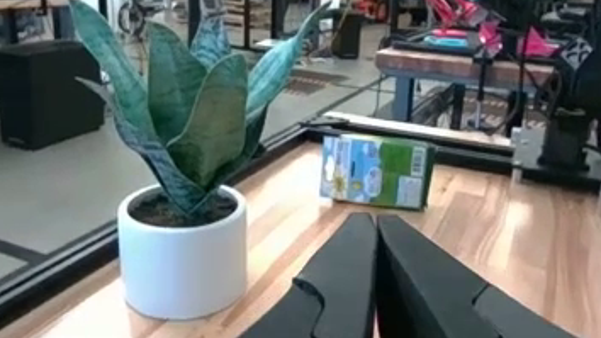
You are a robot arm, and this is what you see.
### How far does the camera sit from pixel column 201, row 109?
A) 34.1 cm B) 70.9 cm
A

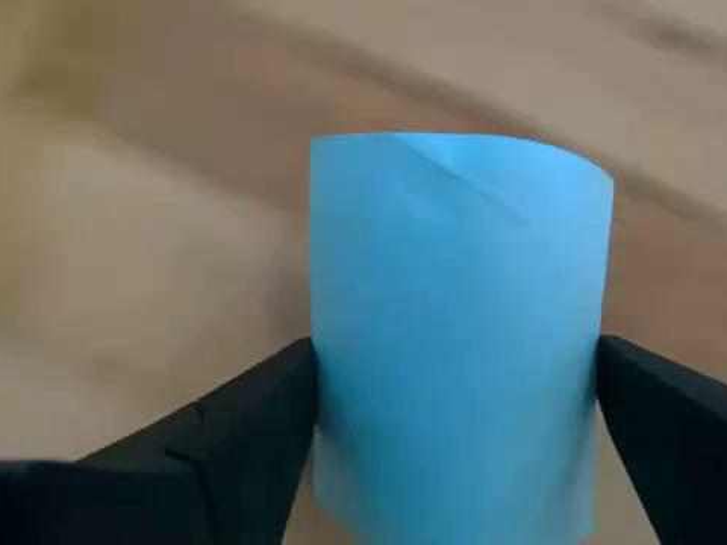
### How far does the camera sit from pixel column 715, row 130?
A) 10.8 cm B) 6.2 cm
A

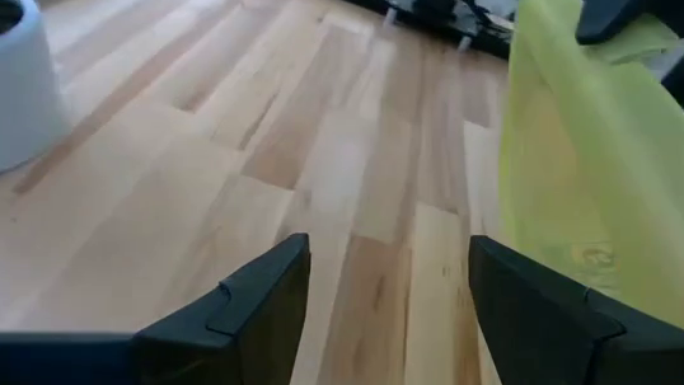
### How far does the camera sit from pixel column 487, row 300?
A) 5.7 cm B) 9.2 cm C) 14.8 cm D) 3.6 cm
B

